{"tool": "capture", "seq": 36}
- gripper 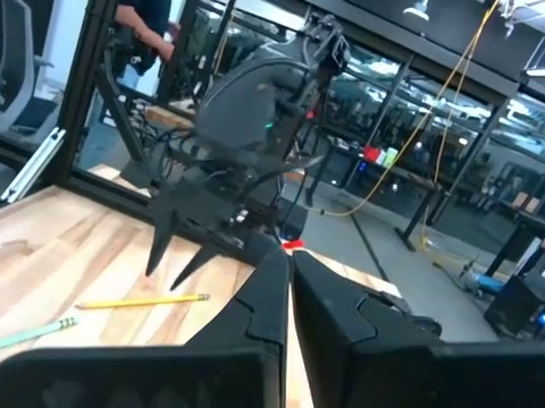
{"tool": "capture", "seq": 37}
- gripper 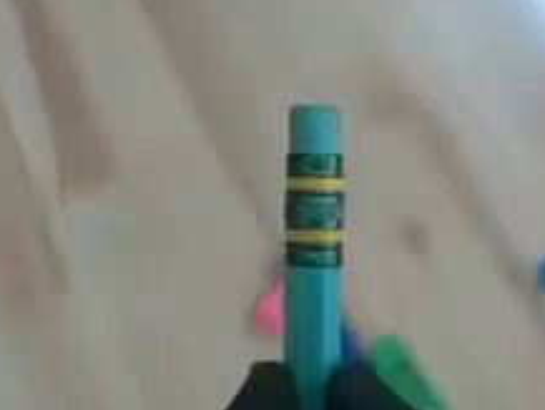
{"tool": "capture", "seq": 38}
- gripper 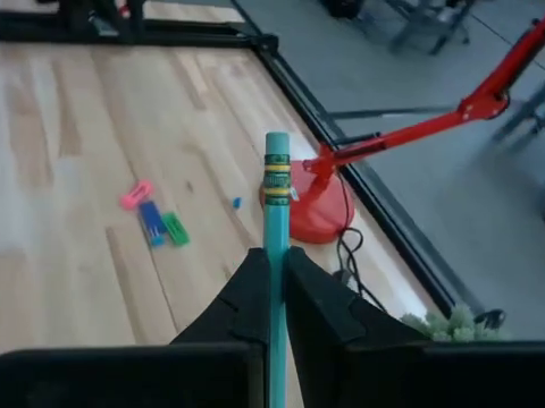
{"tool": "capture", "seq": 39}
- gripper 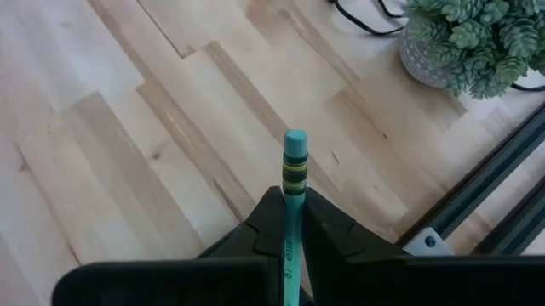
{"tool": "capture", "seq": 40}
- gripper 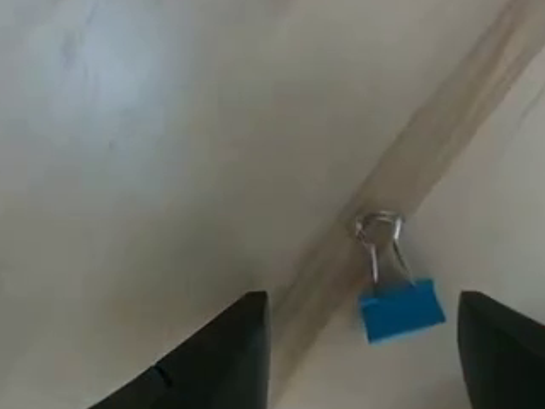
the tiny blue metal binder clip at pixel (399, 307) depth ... 0.11 meters
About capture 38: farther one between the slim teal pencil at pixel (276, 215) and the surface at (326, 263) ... The surface at (326, 263)
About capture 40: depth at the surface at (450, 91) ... 0.11 meters
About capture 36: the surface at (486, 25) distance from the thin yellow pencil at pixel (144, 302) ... 4.92 meters
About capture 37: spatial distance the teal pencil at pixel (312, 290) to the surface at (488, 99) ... 0.40 meters
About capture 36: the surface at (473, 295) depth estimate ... 3.72 meters
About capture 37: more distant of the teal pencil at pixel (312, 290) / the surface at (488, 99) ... The surface at (488, 99)
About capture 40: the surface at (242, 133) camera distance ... 0.11 meters
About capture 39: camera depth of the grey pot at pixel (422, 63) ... 0.27 meters
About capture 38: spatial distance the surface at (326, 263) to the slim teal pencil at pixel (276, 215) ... 0.44 meters
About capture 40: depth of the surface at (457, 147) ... 0.11 meters
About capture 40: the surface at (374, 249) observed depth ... 0.11 meters
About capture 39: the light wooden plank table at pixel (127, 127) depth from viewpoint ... 0.27 meters
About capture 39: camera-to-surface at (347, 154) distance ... 0.28 meters
